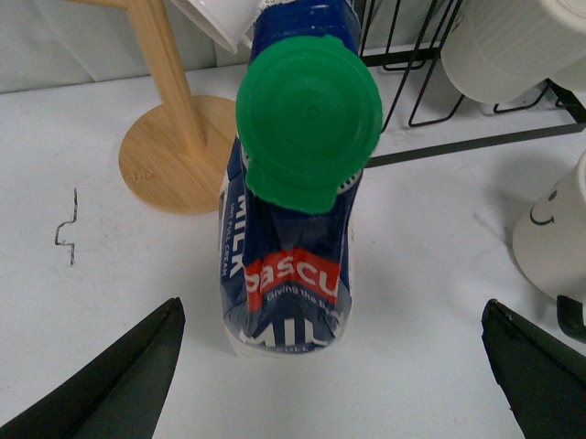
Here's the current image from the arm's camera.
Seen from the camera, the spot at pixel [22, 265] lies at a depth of 27.2 centimeters.
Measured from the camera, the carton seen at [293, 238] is 9.1 centimeters away.
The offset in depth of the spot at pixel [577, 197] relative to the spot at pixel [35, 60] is -11.0 centimeters.
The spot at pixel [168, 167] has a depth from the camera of 30.0 centimeters.
